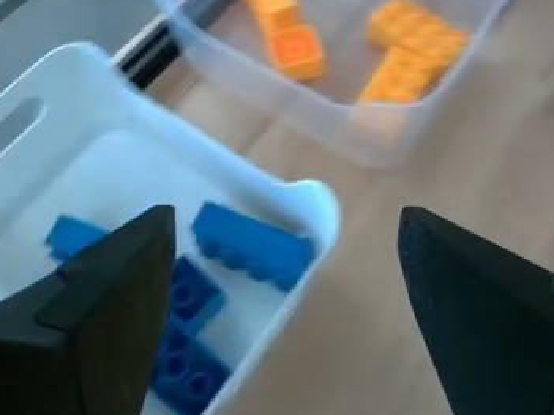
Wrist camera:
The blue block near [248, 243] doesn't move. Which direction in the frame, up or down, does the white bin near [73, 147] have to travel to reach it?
down
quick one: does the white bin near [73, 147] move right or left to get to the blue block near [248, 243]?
right
